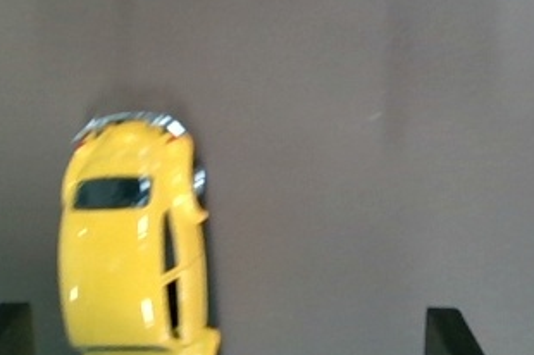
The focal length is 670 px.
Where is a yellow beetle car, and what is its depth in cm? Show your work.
Pixel: (131, 249)
Edges: (58, 278), (206, 265)
Apparent size = √((206 − 58)² + (278 − 265)²) = 149 px
True size ≈ 4.8 cm
Distance from the camera = focal length × true size ÷ apparent size = 670 × 4.8 ÷ 149 = 21.6 cm
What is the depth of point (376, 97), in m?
0.23
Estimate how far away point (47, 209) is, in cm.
24.7
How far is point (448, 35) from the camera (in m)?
0.22
